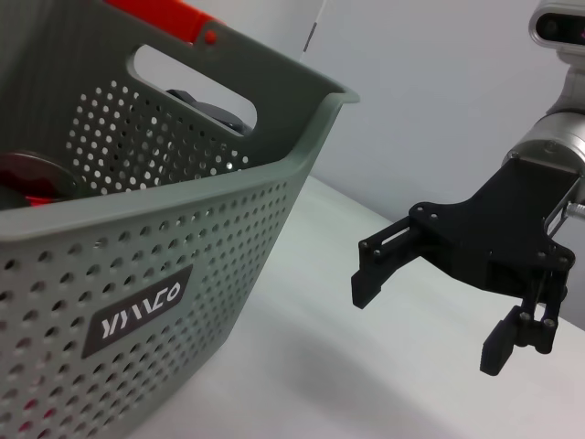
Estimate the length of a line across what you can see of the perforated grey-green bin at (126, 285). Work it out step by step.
Actual size ≈ 23.8 cm
Edge pixels: (178, 37), (178, 388)
Size in the image = 388 - 37 = 351 px
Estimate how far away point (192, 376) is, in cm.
35.3
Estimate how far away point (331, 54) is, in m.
0.827
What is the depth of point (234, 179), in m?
0.223
